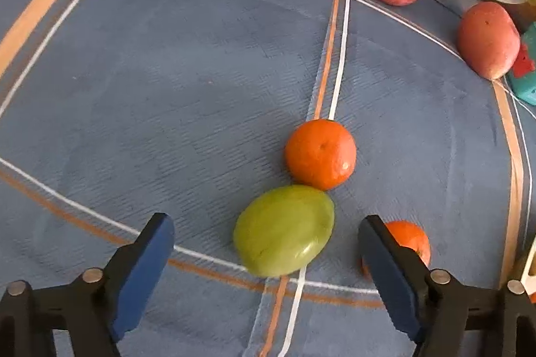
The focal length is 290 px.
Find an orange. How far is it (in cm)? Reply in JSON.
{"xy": [320, 154], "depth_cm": 13.5}
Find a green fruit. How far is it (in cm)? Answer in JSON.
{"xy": [285, 230], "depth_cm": 11.3}
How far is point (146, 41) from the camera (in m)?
0.16
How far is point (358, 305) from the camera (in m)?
0.14
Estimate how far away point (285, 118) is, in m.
0.17
